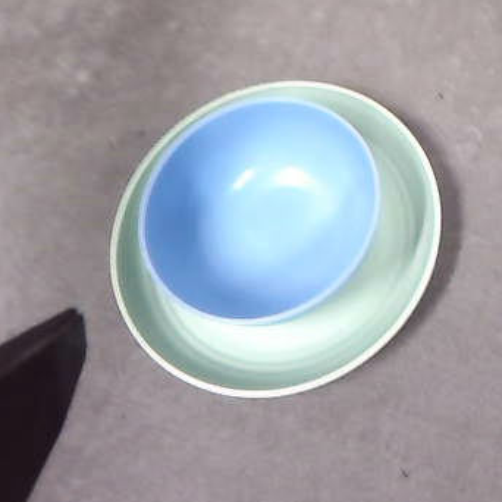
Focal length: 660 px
how far do I still have to push forward to be even with the green plate seen at [307, 351]
Report lengths in inches. -> Approx. 8.2 inches
What's the camera's distance to the blue bowl seen at [259, 212], in inches? -> Approx. 16.7 inches
Exercise: find the lateral displacement from the fingertips to the green plate seen at [307, 351]. Report lengths in inches. -> Left by 0.5 inches
is the blue bowl seen at [259, 212] more right than the gripper fingers -> No
What's the gripper-frame vertical offset between the gripper's line and the green plate seen at [307, 351], in inches? -> Down by 6.3 inches
